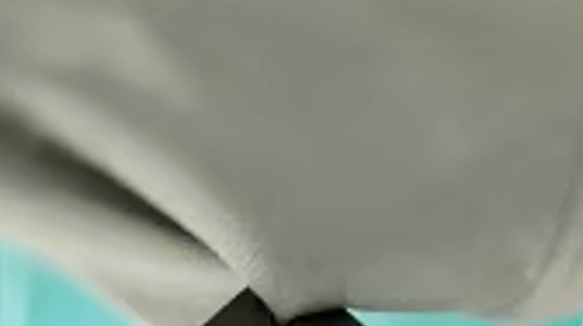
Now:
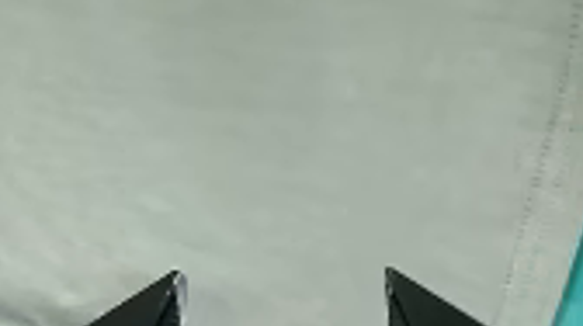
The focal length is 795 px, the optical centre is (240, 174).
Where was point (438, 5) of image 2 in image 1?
out of view
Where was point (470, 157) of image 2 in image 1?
out of view
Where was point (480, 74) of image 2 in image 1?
out of view
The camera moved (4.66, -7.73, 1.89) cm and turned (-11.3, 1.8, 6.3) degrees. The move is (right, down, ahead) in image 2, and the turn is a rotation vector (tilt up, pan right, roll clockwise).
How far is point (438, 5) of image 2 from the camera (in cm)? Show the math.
In image 1: out of view, so can't triangulate
Depth by eye: about 24.6 cm
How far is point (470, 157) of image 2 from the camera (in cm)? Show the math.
In image 1: out of view, so can't triangulate
Depth by eye: about 26.9 cm
